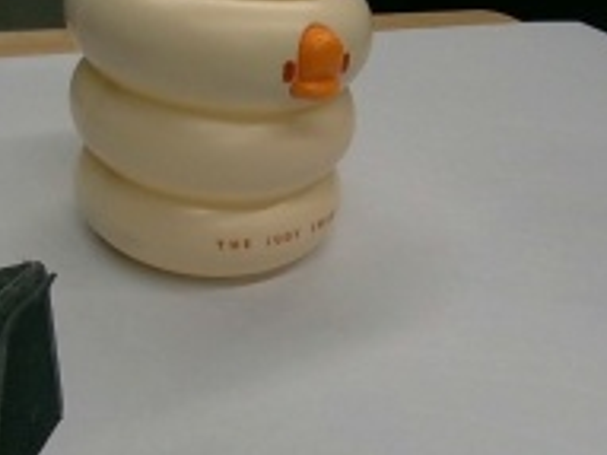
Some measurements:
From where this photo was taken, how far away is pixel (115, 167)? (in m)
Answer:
0.228 m.
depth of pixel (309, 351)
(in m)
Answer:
0.225 m.
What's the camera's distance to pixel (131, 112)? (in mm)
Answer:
217 mm.
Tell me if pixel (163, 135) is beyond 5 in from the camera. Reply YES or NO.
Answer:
YES.
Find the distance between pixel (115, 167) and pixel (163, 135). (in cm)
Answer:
2.4 cm.
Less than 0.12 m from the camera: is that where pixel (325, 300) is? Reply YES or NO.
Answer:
NO.
